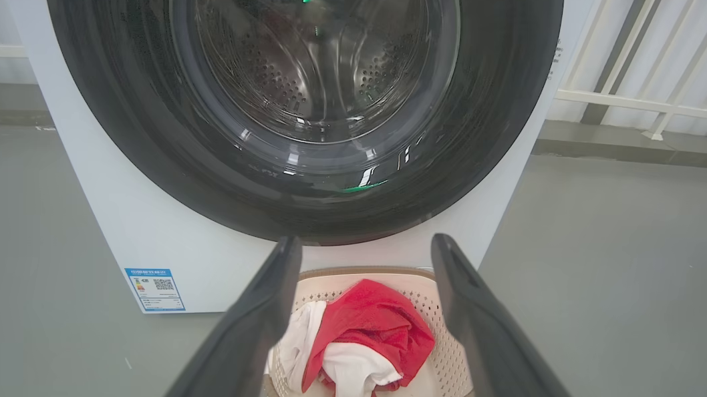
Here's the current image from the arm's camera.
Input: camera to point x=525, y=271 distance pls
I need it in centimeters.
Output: 81.2 centimetres
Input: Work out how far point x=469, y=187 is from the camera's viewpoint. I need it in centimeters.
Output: 43.6 centimetres
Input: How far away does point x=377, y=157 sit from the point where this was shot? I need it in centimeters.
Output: 45.9 centimetres
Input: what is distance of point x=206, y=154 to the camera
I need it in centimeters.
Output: 41.1 centimetres
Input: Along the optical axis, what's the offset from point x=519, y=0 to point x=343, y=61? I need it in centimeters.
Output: 9.5 centimetres
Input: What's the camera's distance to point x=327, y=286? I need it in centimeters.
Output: 54.4 centimetres
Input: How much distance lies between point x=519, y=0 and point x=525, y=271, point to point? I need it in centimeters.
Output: 68.4 centimetres
